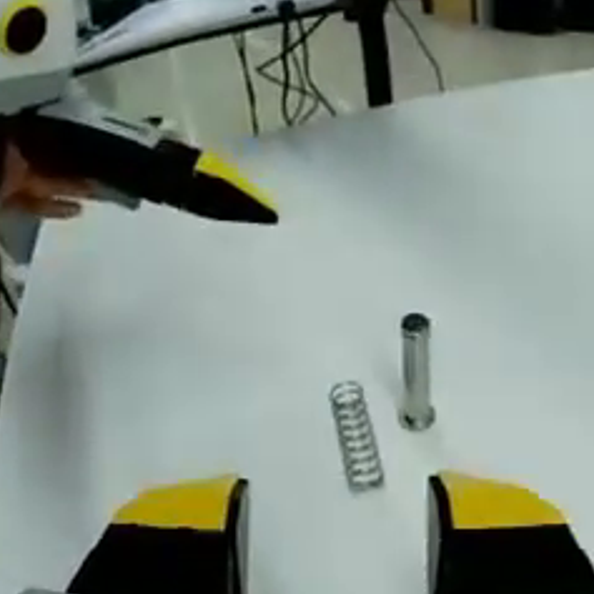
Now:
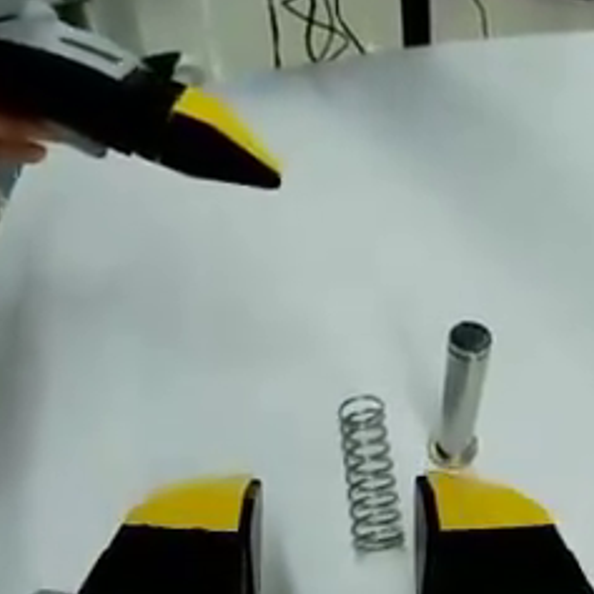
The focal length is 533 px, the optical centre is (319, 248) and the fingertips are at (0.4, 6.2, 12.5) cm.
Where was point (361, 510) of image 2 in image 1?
[353, 469]
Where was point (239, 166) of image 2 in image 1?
[245, 209]
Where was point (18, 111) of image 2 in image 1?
[65, 174]
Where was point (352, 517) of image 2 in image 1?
[346, 476]
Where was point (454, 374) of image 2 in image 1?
[408, 353]
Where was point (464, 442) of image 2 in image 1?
[424, 410]
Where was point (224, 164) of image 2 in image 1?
[234, 208]
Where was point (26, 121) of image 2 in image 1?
[69, 182]
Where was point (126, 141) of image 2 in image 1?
[157, 194]
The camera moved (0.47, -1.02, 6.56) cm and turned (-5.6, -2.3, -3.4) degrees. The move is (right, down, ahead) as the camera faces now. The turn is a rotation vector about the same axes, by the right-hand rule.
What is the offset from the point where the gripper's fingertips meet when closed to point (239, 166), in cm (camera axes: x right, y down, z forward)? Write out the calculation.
In image 1: (245, 209)
Lens distortion: small
Corrected for the turn = (245, 209) rotated by (5.6, 2.3, 3.4) degrees = (270, 153)
Disparity in x = 270 - 239 = 31 px
Pixels from centre = 270 - 319 = -49 px
Depth = (focal length × move right - pixels from centre × move ahead) / disparity = (533 × 0.47 - (-49) × 6.56) / 31 = (250.51 - (-321.44)) / 31 = 571.95 / 31 = 18.5 cm
Right of the camera = (x - centre x) × depth / focal length = (239 - 319) × 18.5 / 533 = -2.8 cm
Down from the camera = (y - centre y) × depth / focal length = (166 - 248) × 18.5 / 533 = -2.8 cm
From the fingertips = (right, down, depth) - fingertips = (-2.8, -2.8, 18.5) - (0.4, 6.2, 12.5) = (-3.2, -9.0, 6.0) cm
Between the fingers? no
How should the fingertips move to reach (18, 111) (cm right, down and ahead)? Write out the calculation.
In image 1: (65, 174)
Lens distortion: too large to triangulate
Estimated depth ≈ 18.4 cm
Right of the camera ≈ -12.0 cm
Down from the camera ≈ -5.5 cm
From the fingertips = (right, down, depth) - fingertips = (-12.0, -5.5, 18.4) - (0.4, 6.2, 12.5) = (-12.4, -11.7, 5.9) cm
Between the fingers? no
